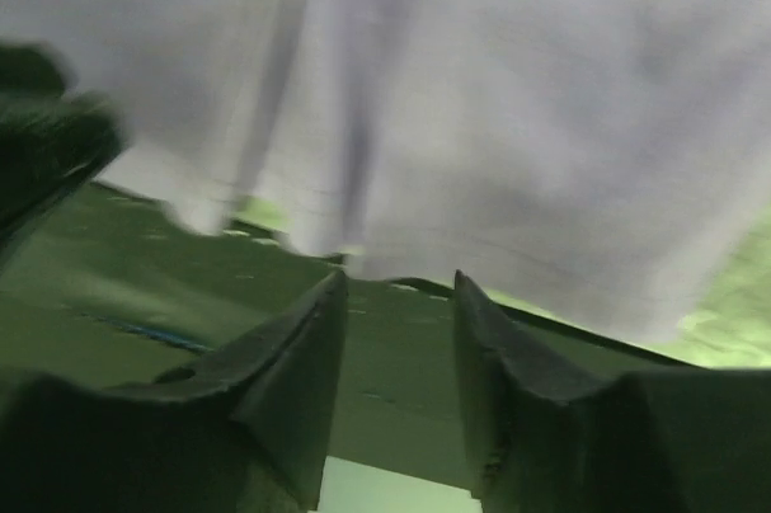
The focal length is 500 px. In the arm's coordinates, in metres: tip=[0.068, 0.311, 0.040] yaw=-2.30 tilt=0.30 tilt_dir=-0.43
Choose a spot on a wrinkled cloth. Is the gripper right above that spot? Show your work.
Wrinkled cloth: pixel (560, 113)
Going straight down, the gripper lands at: (409, 235)
Offset right in the picture: about 0.044 m
Offset up in the picture: about 0.045 m
Picture right, in the arm's axes = (cos(yaw), sin(yaw)) = (cos(-2.30), sin(-2.30)) = (-0.666, -0.746)
Picture up, in the arm's axes = (-sin(yaw), cos(yaw)) = (0.746, -0.666)
Move = offset right * picture right + offset up * picture up = 0.044 * (-0.666, -0.746) + 0.045 * (0.746, -0.666) = (0.004, -0.063) m
Target = tip + move = (0.068, 0.311) + (0.004, -0.063) = (0.072, 0.248) m
Length of the move = sqrt(0.004^2 + (-0.063)^2) = 0.063 m
Lined up (within 0.02 m)? 0.063 >= 0.02, so no
